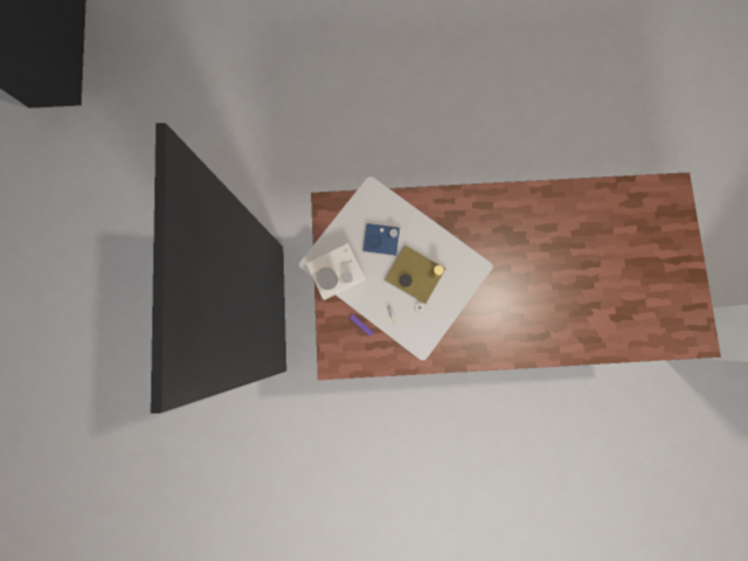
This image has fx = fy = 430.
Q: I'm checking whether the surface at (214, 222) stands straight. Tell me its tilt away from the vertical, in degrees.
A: 0°
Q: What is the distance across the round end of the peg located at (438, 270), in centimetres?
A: 2.5 centimeters
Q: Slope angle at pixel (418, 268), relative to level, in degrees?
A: 0°
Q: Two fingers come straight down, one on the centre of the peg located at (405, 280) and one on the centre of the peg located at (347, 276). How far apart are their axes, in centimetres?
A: 15.9 centimeters
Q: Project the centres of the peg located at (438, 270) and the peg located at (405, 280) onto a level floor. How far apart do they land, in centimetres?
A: 9.0 centimeters
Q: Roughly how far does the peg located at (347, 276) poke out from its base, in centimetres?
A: 2.3 centimeters
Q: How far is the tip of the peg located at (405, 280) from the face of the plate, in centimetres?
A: 0.8 centimeters
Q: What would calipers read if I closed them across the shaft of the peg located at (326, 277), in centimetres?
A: 5.3 centimeters
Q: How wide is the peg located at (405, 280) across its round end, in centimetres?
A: 3.6 centimeters
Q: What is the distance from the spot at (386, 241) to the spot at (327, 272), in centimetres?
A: 20.4 centimeters
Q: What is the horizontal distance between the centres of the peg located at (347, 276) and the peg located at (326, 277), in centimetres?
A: 5.3 centimeters
